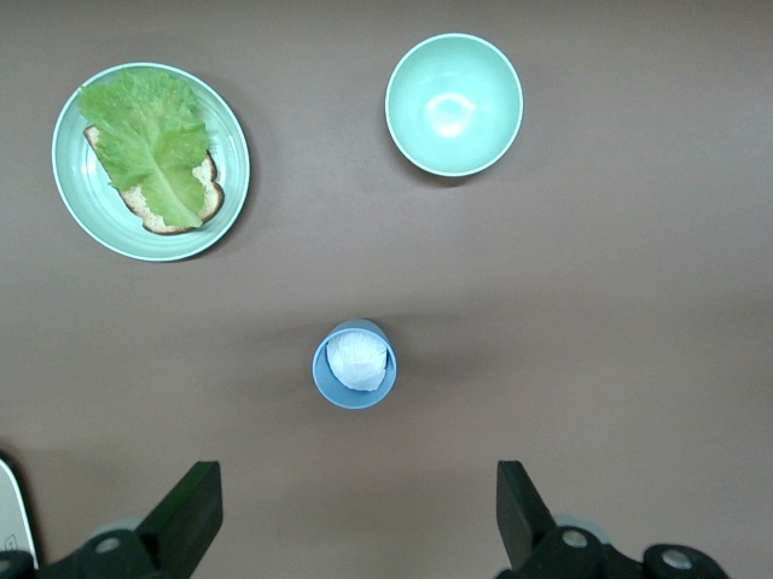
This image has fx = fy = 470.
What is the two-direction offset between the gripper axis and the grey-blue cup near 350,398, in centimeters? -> 2.9 to the left / 6.7 down
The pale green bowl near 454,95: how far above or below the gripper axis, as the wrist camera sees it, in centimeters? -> 24.4 up
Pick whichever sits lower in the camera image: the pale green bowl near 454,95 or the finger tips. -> the finger tips
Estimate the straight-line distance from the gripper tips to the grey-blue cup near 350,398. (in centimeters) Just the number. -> 30.4
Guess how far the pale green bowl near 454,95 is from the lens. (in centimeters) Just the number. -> 49.5
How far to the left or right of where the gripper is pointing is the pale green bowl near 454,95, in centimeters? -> 7.8 to the right
